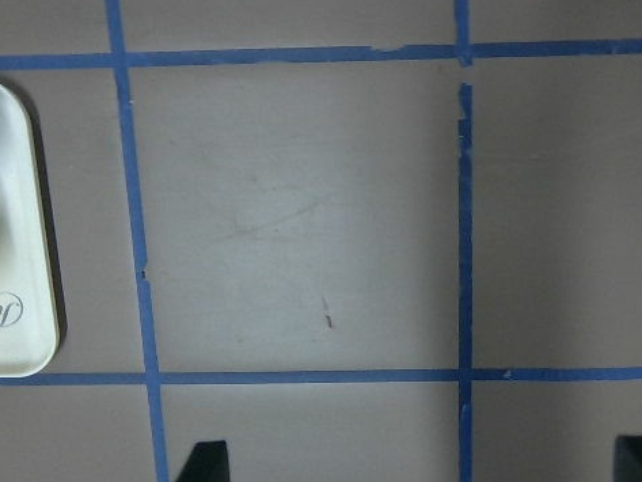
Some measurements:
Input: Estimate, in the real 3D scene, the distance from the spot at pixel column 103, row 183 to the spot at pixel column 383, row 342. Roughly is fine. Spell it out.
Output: nine inches
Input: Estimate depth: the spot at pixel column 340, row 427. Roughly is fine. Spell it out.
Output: twenty inches
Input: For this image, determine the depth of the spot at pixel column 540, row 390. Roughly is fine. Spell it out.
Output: nineteen inches
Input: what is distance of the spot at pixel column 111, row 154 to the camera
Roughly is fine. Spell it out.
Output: eighteen inches
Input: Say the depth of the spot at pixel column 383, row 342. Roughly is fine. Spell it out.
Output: nineteen inches
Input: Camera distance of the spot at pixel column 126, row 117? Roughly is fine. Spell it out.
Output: eighteen inches
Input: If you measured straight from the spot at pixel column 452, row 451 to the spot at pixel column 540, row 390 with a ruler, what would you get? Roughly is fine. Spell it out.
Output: three inches
